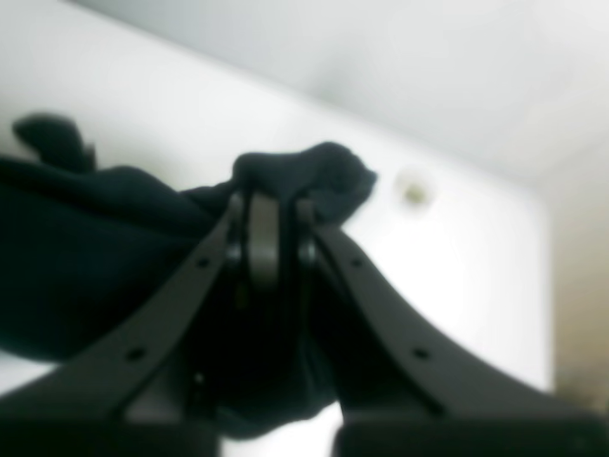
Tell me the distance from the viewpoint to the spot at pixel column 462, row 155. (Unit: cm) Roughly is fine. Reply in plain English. The spot at pixel column 462, row 155 has a depth from the camera of 56 centimetres.
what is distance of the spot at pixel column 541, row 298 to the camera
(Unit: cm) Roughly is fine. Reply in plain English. The depth of the spot at pixel column 541, row 298 is 56 centimetres.
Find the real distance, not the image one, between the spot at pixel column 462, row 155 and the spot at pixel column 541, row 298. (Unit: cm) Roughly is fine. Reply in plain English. Measured in 3D, the distance from the spot at pixel column 462, row 155 to the spot at pixel column 541, row 298 is 25 centimetres.
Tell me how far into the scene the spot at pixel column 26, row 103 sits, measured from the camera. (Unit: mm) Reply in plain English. The estimated depth of the spot at pixel column 26, row 103 from the camera is 403 millimetres.
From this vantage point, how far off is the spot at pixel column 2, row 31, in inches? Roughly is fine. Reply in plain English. The range from the camera to the spot at pixel column 2, row 31 is 17 inches.
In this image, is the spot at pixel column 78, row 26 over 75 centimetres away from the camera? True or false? false
